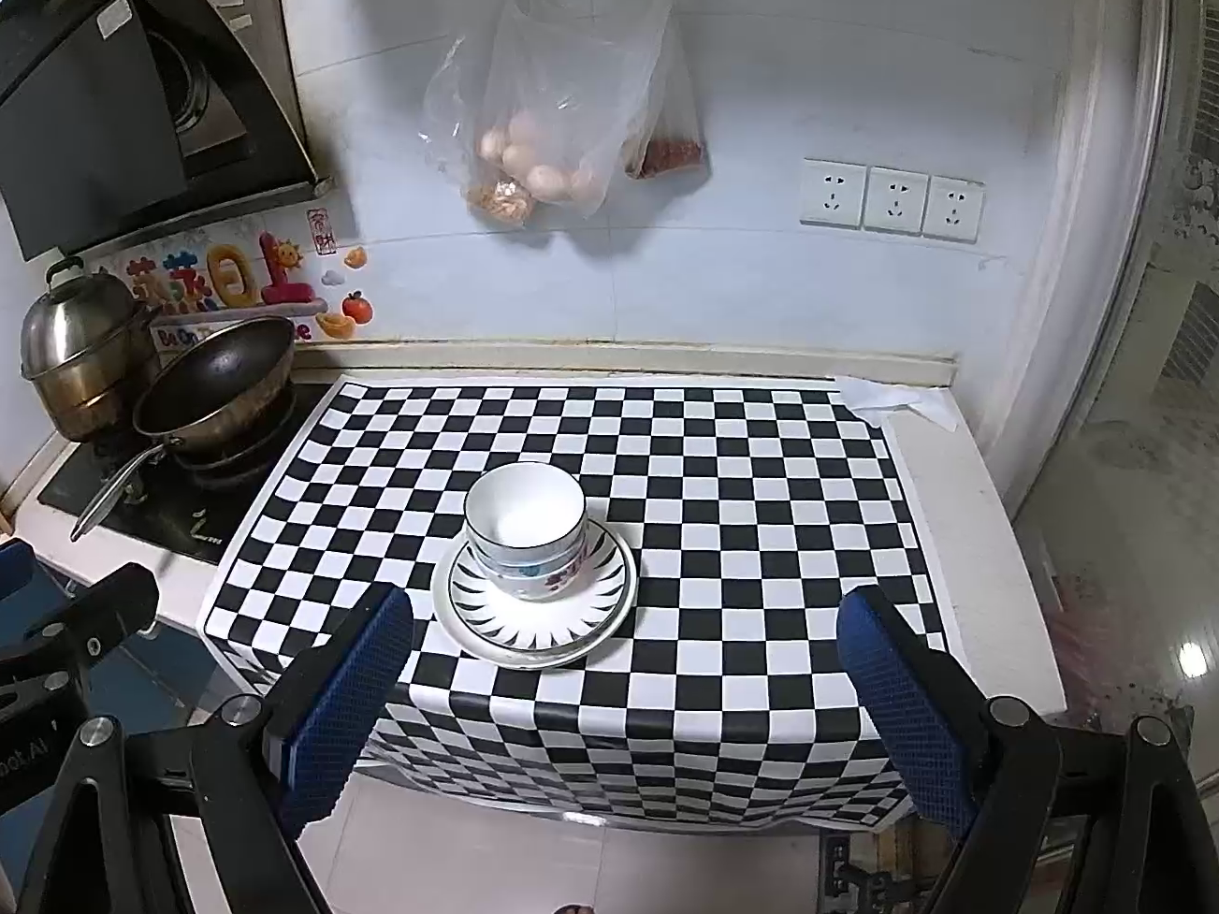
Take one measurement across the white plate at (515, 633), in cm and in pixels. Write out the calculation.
Real span ≈ 19.4 cm
Edges: (436, 614), (636, 582)
Span in the image = √((636 - 436)² + (614 - 582)²) = 203 px
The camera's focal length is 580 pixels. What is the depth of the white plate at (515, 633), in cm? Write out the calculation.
Depth = focal length · real span / span in the image = 580 · 19.4 / 203 = 55.4 cm
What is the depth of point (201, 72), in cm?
49.4
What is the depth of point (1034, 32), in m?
0.451
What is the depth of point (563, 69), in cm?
55.2
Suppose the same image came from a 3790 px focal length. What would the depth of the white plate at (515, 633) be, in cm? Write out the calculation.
Depth = focal length · real span / span in the image = 3790 · 19.4 / 203 = 362.2 cm
